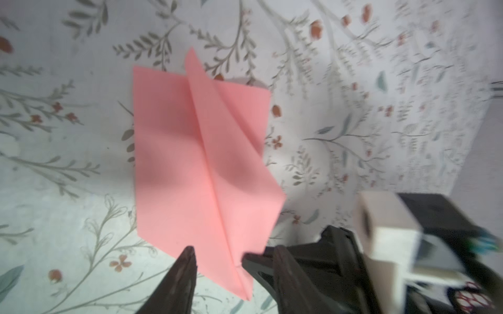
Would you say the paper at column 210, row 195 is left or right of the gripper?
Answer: left
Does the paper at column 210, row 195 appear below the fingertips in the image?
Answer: no
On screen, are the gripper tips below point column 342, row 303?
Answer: no
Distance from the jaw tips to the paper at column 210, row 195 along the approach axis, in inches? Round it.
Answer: 2 in
